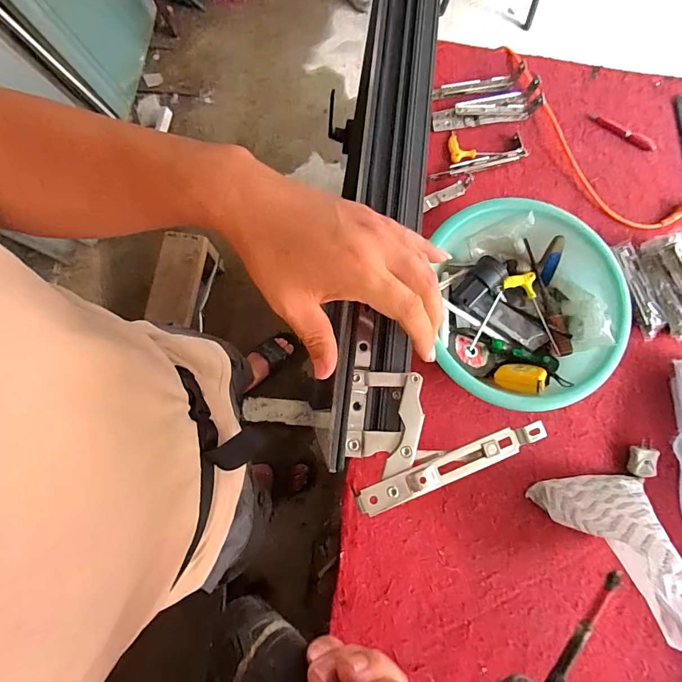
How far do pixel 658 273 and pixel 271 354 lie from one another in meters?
1.110

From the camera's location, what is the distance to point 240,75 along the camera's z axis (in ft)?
5.773

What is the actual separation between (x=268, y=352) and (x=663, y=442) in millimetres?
1119

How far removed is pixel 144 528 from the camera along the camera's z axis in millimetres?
302

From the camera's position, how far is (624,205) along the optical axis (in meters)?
0.759

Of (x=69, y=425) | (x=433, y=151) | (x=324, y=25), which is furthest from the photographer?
(x=324, y=25)

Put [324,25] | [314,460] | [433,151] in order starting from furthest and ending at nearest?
[324,25] → [314,460] → [433,151]

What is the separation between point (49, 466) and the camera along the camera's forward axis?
237 mm

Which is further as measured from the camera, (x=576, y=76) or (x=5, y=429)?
(x=576, y=76)

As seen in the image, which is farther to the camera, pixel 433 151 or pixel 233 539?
pixel 433 151

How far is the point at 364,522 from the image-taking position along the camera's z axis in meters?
0.622

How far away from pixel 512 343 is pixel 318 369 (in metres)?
0.456

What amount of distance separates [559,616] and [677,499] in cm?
25.9

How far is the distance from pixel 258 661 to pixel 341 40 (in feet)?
6.910

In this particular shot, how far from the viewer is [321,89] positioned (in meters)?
1.737

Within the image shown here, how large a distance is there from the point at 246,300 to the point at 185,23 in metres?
1.232

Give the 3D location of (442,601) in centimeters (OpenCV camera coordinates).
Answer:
(15.2, 39.0, 60.8)

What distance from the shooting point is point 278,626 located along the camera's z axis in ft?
0.918

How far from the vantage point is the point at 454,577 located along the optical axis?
2.019 ft

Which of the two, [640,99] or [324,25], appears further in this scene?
[324,25]

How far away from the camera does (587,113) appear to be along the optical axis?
792 mm

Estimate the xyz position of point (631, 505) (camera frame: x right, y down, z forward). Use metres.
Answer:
(0.382, 0.216, 0.534)

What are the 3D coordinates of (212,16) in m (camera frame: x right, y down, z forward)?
(-0.554, -1.406, 1.758)
